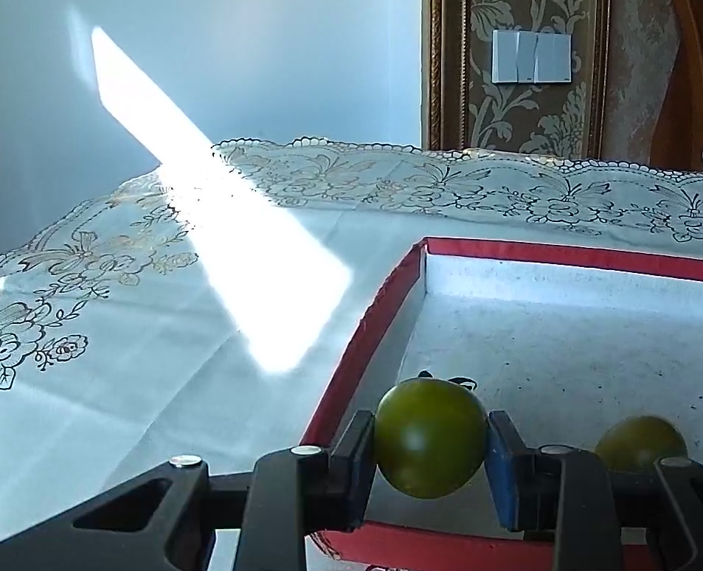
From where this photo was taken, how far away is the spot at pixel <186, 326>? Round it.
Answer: 30 cm
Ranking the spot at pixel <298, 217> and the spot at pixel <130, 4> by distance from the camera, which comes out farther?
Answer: The spot at pixel <130, 4>
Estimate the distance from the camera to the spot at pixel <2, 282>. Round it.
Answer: 37 cm
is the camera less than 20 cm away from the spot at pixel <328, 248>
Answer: No
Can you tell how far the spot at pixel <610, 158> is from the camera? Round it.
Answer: 108 cm
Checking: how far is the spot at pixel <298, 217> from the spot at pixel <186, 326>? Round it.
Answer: 17 cm
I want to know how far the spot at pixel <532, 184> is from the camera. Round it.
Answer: 50 cm
